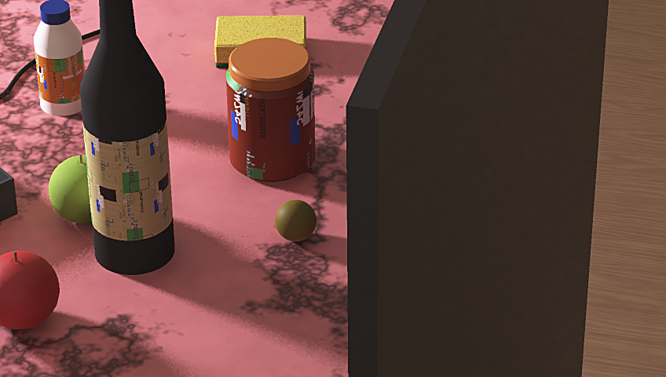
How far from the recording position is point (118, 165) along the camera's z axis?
6.509 feet

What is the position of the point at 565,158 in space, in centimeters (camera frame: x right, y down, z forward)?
(25.0, -3.3, 236.4)

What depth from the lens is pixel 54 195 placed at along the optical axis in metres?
2.095

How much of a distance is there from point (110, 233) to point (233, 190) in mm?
176

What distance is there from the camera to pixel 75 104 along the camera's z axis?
7.469 ft

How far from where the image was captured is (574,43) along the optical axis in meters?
2.295

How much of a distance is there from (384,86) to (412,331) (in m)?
0.266

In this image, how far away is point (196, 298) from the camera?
2026 mm

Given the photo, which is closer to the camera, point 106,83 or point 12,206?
point 106,83

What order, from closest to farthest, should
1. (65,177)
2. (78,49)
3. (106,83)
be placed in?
(106,83) → (65,177) → (78,49)

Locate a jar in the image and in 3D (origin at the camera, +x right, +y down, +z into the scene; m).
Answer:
[271, 109], at (-0.059, -0.076, 2.121)

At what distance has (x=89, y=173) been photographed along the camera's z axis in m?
2.014

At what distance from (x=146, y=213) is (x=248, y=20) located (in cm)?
41.8

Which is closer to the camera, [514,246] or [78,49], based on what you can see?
[514,246]

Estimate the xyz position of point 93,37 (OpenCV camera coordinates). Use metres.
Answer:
(-0.262, -0.165, 2.406)

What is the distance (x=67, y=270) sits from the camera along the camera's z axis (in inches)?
81.19

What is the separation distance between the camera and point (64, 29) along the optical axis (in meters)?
2.231

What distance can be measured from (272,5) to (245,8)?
31 millimetres

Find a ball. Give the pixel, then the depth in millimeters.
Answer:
[295,220], 2070 millimeters
